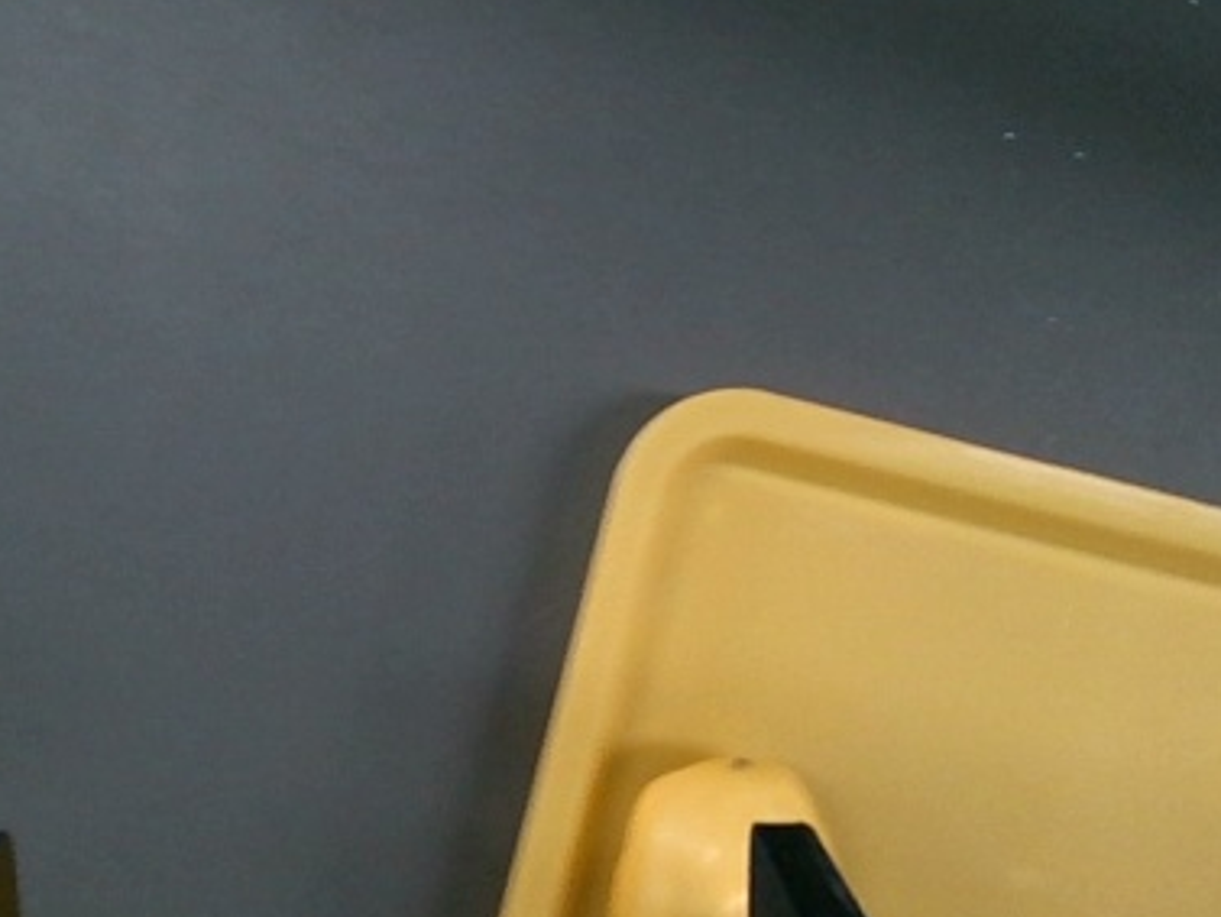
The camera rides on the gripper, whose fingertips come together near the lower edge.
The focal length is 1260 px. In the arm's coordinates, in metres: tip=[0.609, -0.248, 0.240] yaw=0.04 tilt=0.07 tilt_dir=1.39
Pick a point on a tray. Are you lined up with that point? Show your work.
Tray: at (1144, 753)
Going straight down, the gripper lands at: (425, 613)
Offset right in the image ≈ 0.231 m
Offset up in the image ≈ -0.050 m
Image right, in the arm's axes = (cos(yaw), sin(yaw)) = (cos(0.04), sin(0.04)) = (0.999, 0.040)
Image up, in the arm's axes = (-sin(yaw), cos(yaw)) = (-0.040, 0.999)
Move = offset right × image right + offset up × image up = 0.231 × (0.999, 0.040) + (-0.050) × (-0.040, 0.999) = (0.233, -0.041) m
New position = tip + move = (0.609, -0.248) + (0.233, -0.041) = (0.842, -0.289) m
Length of the move = √(0.233² + (-0.041)²) = 0.237 m
Lined up (within 0.02 m)? 0.237 ≥ 0.02, so no
